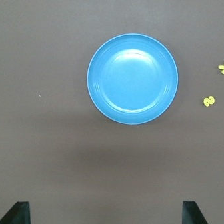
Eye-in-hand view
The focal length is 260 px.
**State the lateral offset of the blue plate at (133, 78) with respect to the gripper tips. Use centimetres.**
About 3.2 centimetres to the right, I think.

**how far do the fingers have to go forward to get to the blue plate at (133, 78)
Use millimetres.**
Something like 424 millimetres.

